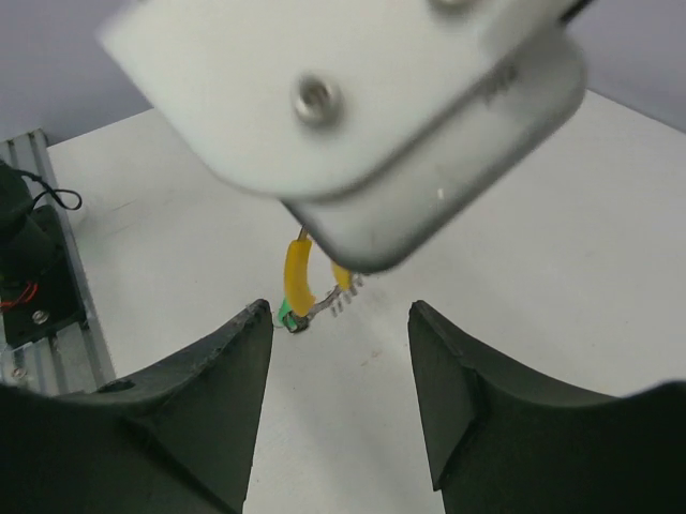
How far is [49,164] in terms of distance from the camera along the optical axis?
1.912 ft

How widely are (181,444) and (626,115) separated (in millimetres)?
681

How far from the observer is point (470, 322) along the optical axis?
0.379 metres

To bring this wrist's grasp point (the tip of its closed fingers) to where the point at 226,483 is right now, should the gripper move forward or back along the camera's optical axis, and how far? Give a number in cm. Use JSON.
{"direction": "back", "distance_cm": 5.8}

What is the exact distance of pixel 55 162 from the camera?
1.924 ft

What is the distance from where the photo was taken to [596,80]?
2.005 feet

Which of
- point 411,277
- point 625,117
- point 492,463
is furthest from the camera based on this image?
point 625,117

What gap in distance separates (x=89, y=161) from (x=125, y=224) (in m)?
0.164

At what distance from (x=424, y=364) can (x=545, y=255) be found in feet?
1.158

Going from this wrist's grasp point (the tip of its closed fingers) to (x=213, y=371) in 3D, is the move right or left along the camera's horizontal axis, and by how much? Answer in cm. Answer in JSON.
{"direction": "left", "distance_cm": 2.5}

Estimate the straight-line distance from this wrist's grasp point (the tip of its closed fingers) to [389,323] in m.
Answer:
0.242

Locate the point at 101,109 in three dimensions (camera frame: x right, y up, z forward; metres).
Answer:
(-0.398, 0.246, 0.676)

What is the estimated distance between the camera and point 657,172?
48.6 cm

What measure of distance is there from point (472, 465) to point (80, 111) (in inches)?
30.96

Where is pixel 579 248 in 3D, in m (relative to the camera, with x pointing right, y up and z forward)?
(0.240, 0.011, 0.423)

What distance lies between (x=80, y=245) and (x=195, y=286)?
0.165 metres

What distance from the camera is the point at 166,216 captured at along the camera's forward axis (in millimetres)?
497

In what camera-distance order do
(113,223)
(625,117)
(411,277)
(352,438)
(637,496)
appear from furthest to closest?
(625,117), (113,223), (411,277), (352,438), (637,496)

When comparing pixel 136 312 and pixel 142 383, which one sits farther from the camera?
pixel 136 312

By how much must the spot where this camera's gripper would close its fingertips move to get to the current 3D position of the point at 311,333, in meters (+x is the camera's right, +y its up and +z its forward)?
(-0.029, -0.050, 0.234)

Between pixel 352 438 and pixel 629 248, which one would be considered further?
pixel 629 248

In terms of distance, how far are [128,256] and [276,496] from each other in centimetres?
30.5

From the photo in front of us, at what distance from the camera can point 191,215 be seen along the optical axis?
0.496m

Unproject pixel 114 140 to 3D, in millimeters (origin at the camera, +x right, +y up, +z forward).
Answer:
(-340, 176, 610)

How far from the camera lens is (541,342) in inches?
14.25

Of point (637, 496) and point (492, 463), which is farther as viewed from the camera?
point (492, 463)

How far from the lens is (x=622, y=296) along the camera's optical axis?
38.5 cm
